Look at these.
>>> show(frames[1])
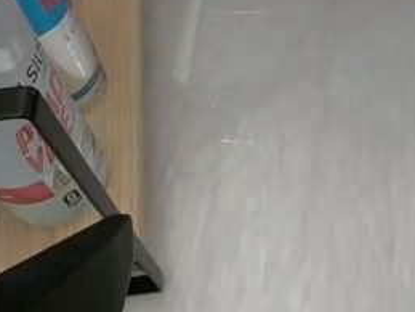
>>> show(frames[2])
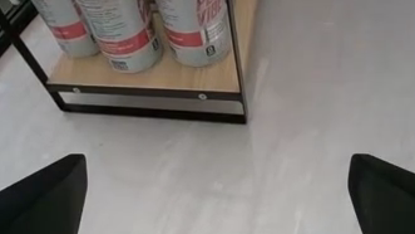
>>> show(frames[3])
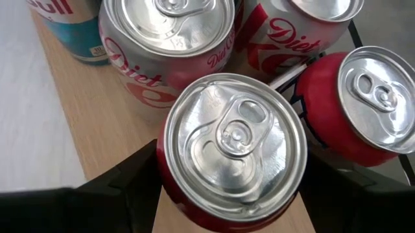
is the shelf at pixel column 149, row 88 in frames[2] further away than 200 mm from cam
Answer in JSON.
{"answer": true}
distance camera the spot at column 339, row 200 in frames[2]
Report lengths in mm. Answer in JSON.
{"answer_mm": 331}
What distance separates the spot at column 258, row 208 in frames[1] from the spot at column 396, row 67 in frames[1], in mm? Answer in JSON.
{"answer_mm": 145}
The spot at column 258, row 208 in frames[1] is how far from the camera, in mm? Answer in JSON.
{"answer_mm": 317}
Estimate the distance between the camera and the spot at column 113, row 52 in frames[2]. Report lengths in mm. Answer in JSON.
{"answer_mm": 355}
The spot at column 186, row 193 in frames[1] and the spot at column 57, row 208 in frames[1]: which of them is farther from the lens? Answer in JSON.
{"answer": "spot at column 186, row 193 in frames[1]"}
